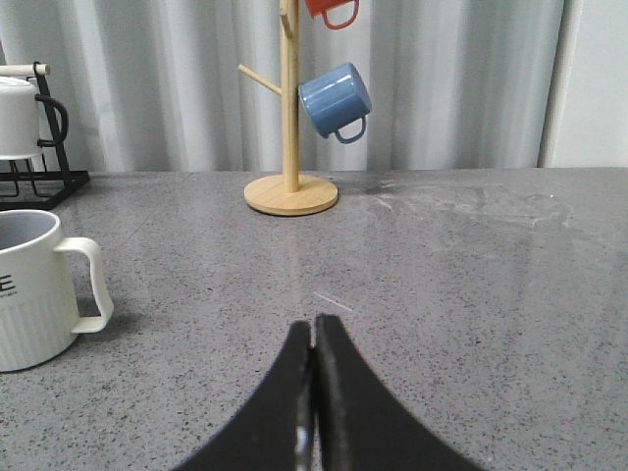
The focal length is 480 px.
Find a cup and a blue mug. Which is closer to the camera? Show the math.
Cup: at (40, 321), depth ≈ 34.4 cm
Blue mug: at (335, 98), depth ≈ 55.1 cm
Compare the depths: 34.4 < 55.1
Closer to the camera: cup
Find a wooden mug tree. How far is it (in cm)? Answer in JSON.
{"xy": [290, 193], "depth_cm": 63.5}
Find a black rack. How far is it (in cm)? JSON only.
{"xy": [26, 188], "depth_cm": 69.7}
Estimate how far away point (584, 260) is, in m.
0.479
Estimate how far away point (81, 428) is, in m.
0.300
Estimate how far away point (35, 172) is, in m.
0.734
